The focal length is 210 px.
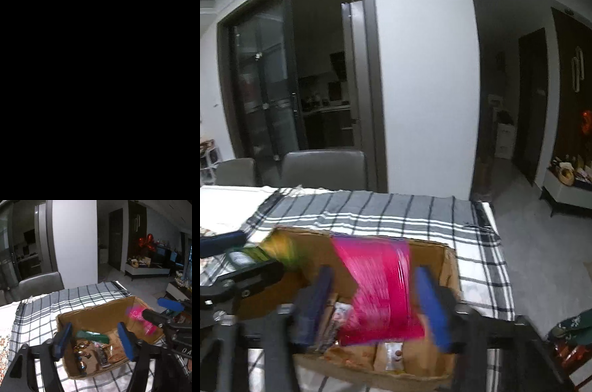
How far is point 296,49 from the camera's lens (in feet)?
9.072

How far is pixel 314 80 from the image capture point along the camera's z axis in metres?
3.144

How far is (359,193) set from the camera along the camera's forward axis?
0.628 metres

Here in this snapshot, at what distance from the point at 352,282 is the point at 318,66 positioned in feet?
12.674

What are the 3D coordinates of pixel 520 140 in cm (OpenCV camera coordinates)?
(192.6, -88.6, 267.9)

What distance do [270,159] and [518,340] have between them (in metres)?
2.094

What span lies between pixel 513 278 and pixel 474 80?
4.172 feet

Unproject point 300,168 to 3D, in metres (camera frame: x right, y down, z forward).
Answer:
(-0.354, -0.111, 0.710)

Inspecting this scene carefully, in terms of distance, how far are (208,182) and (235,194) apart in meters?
1.575

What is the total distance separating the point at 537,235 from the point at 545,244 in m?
0.129

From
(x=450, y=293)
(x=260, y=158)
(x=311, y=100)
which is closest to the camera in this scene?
(x=450, y=293)

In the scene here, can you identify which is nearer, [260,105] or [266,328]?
[266,328]

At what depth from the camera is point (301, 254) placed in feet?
0.864

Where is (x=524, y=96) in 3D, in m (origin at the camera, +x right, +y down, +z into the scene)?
(1.940, -1.514, 2.372)

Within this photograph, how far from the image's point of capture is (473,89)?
41.54 inches

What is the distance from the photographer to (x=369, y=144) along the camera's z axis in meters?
1.488

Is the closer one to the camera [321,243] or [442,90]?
[321,243]

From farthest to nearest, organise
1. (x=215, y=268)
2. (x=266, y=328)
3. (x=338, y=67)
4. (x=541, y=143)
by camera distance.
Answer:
(x=338, y=67) → (x=541, y=143) → (x=215, y=268) → (x=266, y=328)

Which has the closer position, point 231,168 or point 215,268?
point 215,268

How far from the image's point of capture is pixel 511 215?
1.739 m

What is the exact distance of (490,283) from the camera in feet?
1.091

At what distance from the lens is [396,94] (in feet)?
3.805

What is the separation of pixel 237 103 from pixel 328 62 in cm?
210.7
